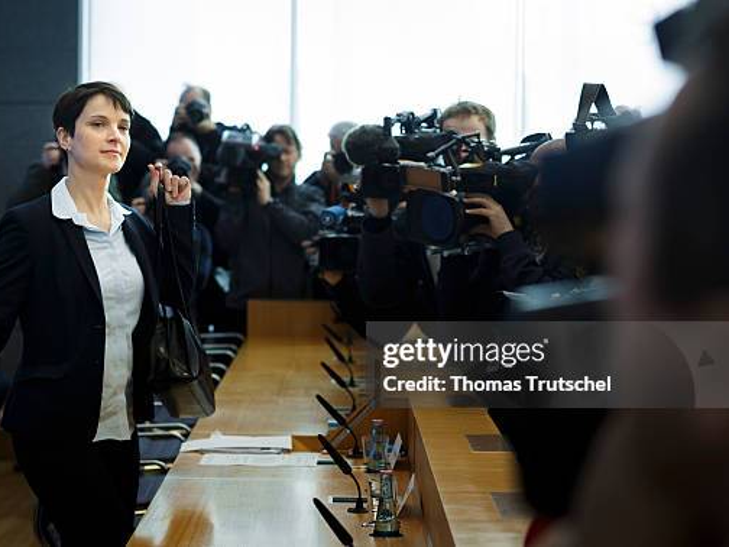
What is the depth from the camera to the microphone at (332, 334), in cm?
669.9
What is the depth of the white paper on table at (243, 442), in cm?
392.0
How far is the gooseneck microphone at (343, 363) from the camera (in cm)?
551.6
